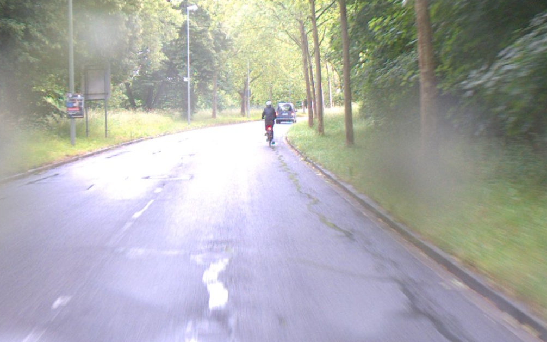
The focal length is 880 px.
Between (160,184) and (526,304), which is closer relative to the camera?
(526,304)

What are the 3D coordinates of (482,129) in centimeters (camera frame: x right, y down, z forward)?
(482, -91, 2043)

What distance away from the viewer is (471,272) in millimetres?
8205

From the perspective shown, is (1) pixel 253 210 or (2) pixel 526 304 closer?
(2) pixel 526 304

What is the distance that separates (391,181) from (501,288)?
859 centimetres

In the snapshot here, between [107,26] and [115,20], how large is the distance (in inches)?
21.3

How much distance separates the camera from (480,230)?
371 inches

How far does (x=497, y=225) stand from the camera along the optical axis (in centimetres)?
983

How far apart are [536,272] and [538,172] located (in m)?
7.74

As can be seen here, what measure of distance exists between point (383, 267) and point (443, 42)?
11962 mm

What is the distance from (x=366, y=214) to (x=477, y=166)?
3.66 m

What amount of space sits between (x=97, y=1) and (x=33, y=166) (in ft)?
54.8

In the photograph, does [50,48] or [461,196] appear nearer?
[461,196]

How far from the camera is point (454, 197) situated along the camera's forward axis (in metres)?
12.9

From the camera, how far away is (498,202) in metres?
11.4

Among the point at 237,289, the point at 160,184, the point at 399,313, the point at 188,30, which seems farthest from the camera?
the point at 188,30

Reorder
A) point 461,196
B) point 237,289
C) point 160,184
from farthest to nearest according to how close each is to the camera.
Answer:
point 160,184
point 461,196
point 237,289

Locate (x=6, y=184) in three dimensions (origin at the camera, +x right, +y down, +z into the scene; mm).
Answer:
(-5709, 273, 18619)

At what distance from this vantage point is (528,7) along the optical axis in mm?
17258

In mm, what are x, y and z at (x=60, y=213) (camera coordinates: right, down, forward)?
(-3228, 617, 13264)

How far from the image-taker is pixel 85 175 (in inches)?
826

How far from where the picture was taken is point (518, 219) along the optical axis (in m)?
9.81

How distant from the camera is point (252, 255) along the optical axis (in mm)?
9365
